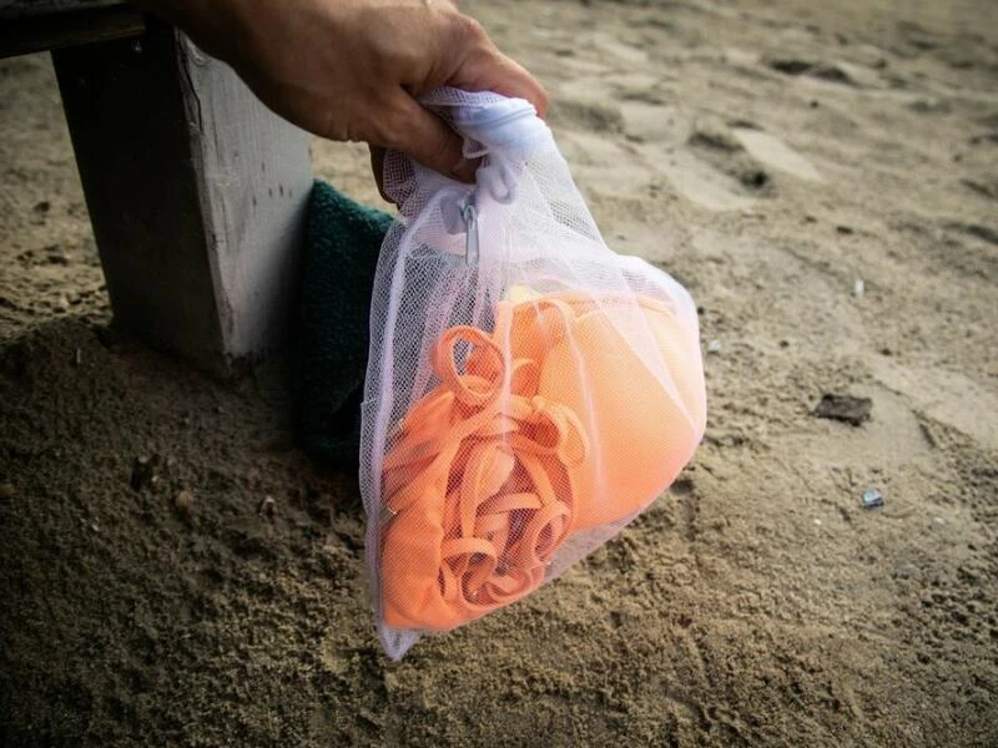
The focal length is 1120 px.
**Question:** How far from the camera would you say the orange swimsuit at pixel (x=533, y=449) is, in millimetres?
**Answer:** 785 mm

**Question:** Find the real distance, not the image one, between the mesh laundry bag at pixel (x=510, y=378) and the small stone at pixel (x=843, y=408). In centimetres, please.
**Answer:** 48.8 cm

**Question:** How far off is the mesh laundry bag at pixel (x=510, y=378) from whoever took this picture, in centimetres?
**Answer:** 78.8 cm

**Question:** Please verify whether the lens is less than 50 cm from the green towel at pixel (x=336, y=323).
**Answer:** no

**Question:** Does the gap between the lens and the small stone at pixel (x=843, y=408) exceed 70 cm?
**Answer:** yes

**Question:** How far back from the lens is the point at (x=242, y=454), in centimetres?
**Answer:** 98.7 cm

